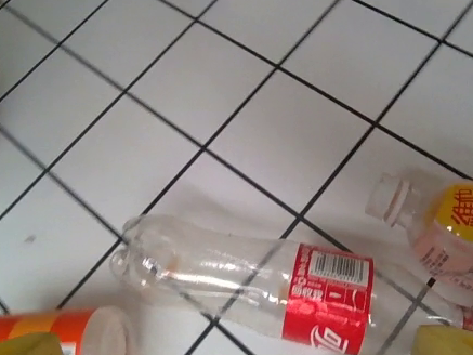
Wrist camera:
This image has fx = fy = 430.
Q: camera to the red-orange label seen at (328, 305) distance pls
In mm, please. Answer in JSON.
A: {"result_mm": 240}
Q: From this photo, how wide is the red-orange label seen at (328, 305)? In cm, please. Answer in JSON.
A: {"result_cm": 4.4}
